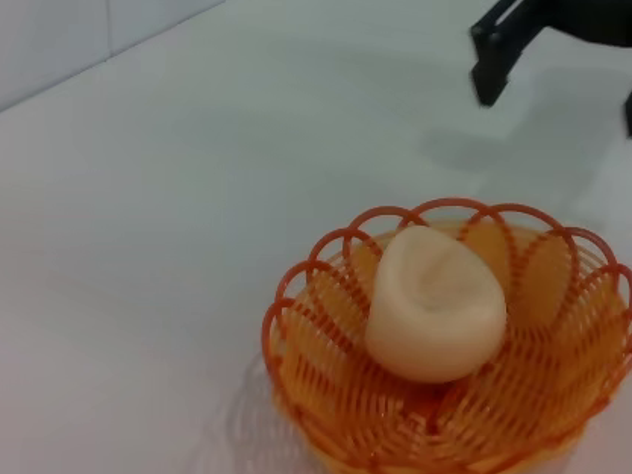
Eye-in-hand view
**What would you say the width of the pastry @ 435,302 is? Roughly is fine. Use a full sentence.**
Measured across, the pastry @ 435,302 comes to 5 cm.

**If you measured straight from the basket @ 578,367 to the pastry @ 435,302 with a ruler, what would you get? Roughly is fine. Use a full sentence.**
The distance separating the basket @ 578,367 and the pastry @ 435,302 is roughly 6 cm.

**Report the depth value at the pastry @ 435,302. Roughly is fine. Use a full sentence.**
From the viewpoint of this photo, the pastry @ 435,302 is 35 cm away.

